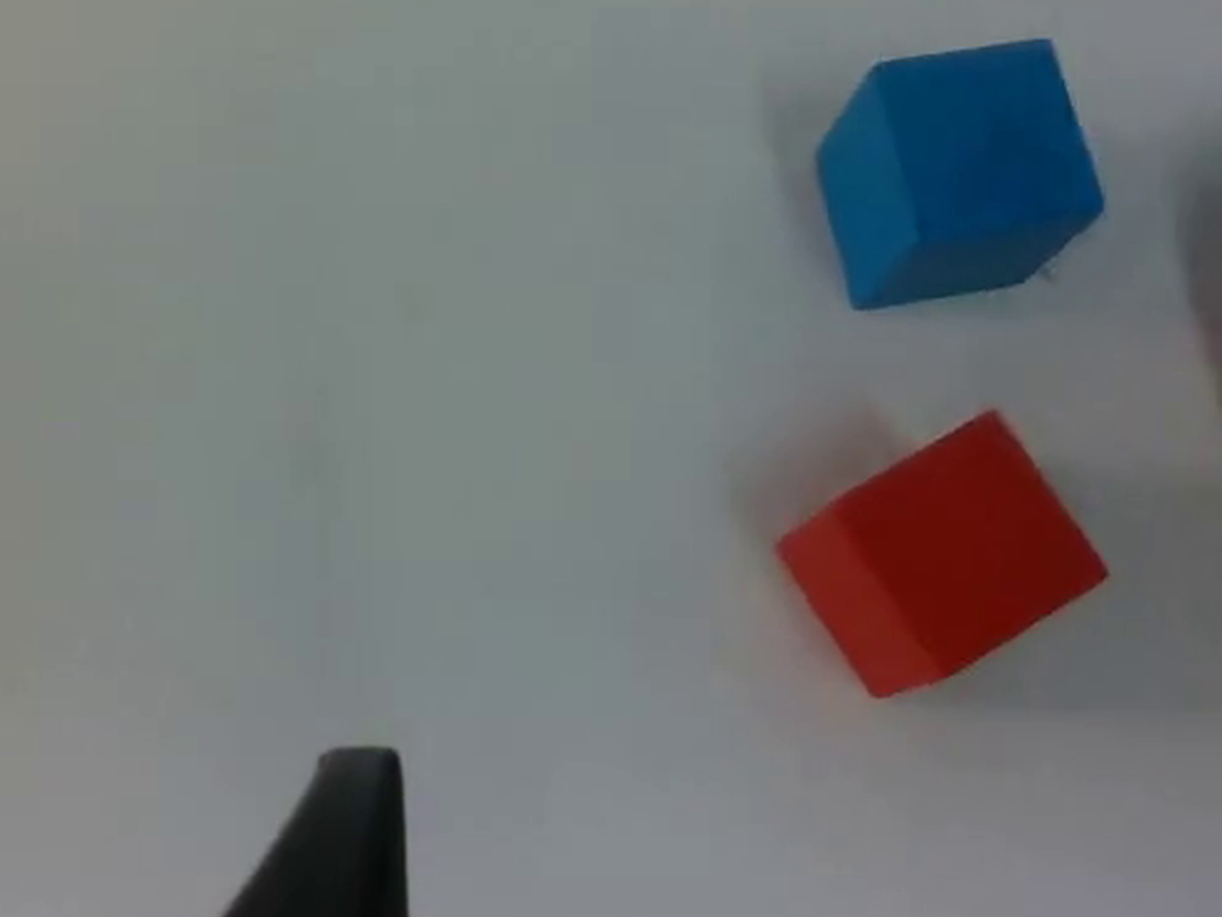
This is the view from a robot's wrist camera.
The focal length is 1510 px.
The z-distance from the camera to the blue block is 38.3 cm.
The estimated width of the cube seen at (952, 550) is 6.4 cm.
Measured across, the blue block comes to 6.7 cm.
The blue block seen at (957, 173) lies at a distance from the cube seen at (952, 550) of about 9.7 cm.
